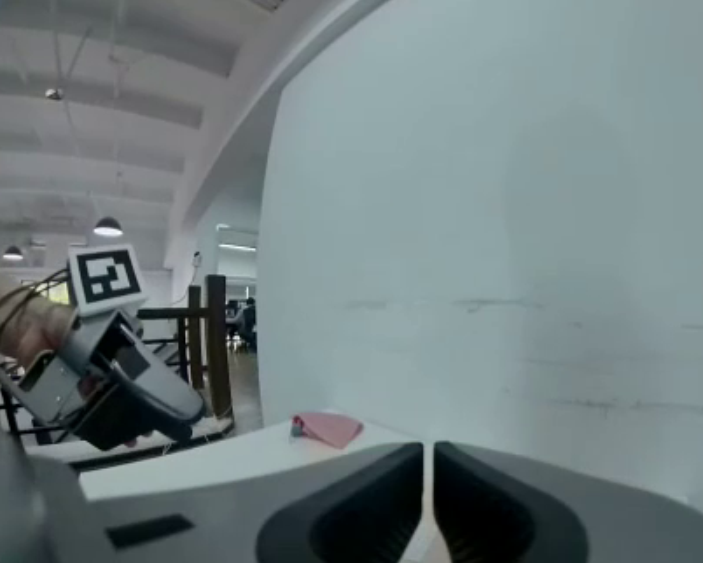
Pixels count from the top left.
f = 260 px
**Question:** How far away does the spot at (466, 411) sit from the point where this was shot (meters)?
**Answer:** The depth is 0.403 m.

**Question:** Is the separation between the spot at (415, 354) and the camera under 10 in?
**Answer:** No

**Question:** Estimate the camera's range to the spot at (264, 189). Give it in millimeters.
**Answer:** Roughly 1206 mm.

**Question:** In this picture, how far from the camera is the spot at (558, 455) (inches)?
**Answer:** It's roughly 10.6 in from the lens.

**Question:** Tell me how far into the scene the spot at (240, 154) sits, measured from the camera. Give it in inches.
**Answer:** That's 78.7 in.

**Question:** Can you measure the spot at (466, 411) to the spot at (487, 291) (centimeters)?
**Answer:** Around 22.3 cm, point to point.

